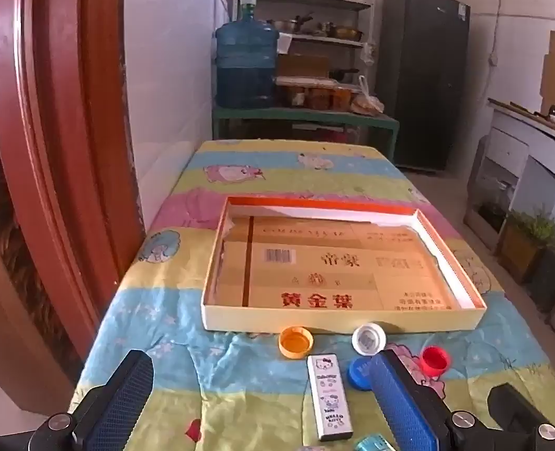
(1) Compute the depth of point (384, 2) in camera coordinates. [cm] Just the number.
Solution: 202.3
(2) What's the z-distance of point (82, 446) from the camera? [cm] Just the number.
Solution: 5.4
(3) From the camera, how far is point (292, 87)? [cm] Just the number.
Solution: 133.0
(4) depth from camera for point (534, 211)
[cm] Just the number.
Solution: 128.6
